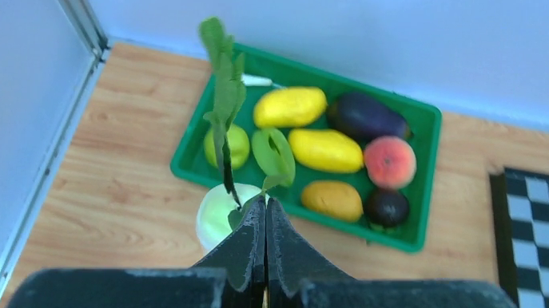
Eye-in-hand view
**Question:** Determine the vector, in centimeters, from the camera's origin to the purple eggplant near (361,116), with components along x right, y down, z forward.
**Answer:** (14.1, -7.6, 53.1)

